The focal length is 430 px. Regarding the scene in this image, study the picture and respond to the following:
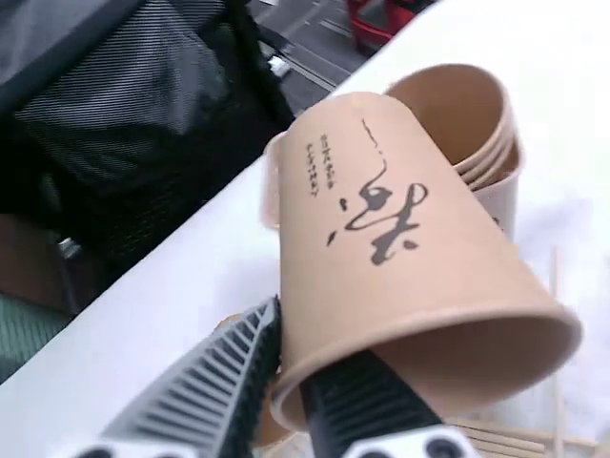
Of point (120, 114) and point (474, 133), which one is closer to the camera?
point (474, 133)

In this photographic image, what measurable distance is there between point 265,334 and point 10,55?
24.52 inches

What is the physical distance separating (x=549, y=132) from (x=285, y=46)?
1.674m

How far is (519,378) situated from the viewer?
132mm

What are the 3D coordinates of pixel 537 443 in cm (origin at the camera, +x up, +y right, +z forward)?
(-14.0, 15.2, 28.4)

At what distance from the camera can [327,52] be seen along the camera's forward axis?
5.811ft

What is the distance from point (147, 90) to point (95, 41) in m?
0.163

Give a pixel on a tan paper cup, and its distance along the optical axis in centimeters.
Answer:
(409,259), 10.0 centimeters

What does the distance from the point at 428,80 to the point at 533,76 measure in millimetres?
241

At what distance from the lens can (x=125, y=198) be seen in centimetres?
73.7

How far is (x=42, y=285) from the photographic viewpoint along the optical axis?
1.131 metres

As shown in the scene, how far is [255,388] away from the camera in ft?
0.326

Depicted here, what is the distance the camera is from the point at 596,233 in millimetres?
331

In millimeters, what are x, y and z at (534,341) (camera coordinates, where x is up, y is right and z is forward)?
(-32, 66, 124)

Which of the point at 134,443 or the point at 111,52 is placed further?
the point at 111,52

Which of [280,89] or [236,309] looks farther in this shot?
[280,89]

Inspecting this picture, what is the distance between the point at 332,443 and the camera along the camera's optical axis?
0.275 feet

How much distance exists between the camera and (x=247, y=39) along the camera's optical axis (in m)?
0.687
